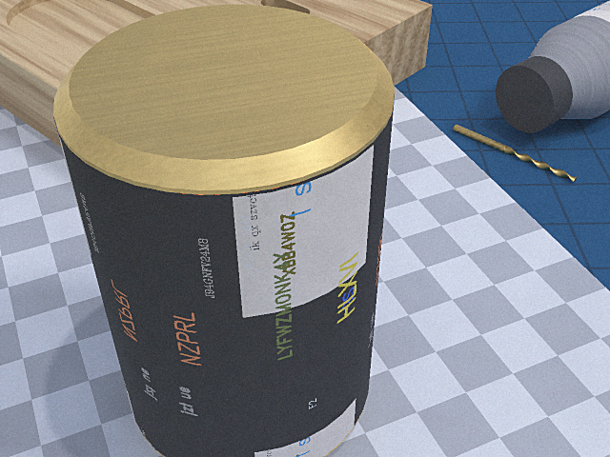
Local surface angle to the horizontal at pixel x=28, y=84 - 90°
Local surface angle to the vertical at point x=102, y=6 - 90°
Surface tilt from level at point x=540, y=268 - 0°
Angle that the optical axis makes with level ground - 41°
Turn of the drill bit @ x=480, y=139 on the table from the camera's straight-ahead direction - 48°
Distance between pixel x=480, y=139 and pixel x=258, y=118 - 0.204 m
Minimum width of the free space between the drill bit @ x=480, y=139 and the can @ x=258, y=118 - 0.123 m
